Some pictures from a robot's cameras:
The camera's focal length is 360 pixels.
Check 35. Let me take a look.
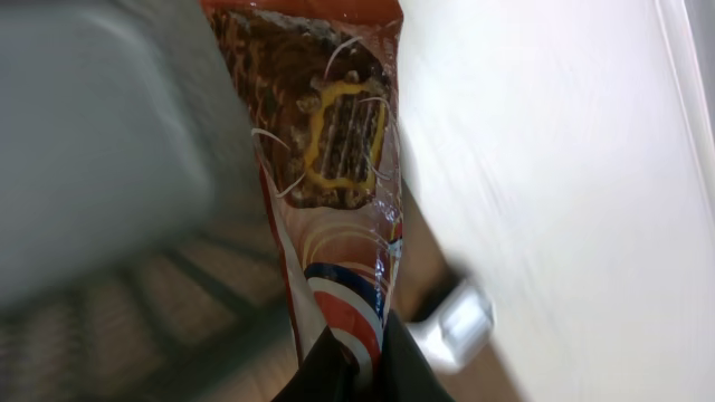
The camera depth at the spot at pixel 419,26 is 39.7 cm.
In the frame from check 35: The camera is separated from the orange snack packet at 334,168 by 7.9 cm.
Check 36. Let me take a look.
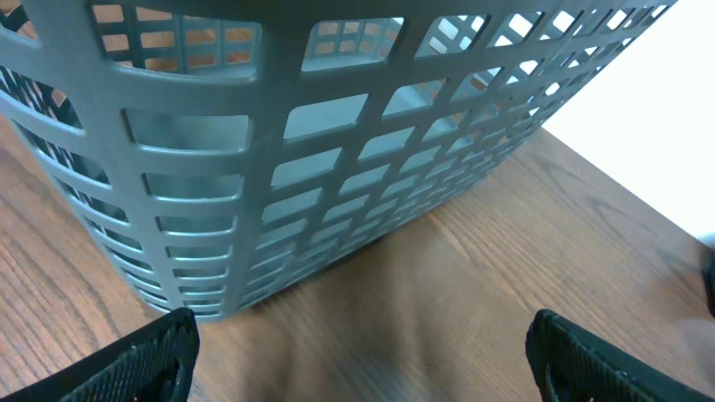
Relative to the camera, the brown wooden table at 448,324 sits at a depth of 31.3 cm.
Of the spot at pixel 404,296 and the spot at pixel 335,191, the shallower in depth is the spot at pixel 335,191.
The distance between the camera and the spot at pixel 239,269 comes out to 16.1 cm.
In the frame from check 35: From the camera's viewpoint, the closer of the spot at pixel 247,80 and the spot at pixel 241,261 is the spot at pixel 247,80.
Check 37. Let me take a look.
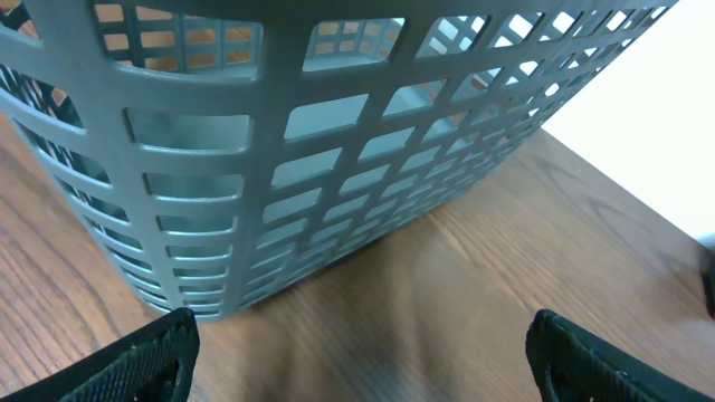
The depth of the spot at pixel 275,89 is 7.9 cm.
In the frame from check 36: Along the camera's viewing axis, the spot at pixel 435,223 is 38.0 cm out.
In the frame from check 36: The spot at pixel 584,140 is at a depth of 57.5 cm.
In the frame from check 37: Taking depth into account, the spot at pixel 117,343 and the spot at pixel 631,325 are 47.3 cm apart.
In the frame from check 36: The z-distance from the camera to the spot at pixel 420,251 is 35.2 cm.
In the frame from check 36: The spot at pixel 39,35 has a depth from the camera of 5.9 cm.
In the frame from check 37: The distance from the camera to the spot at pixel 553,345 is 8.2 cm.
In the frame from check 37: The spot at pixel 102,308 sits 23.8 cm from the camera.
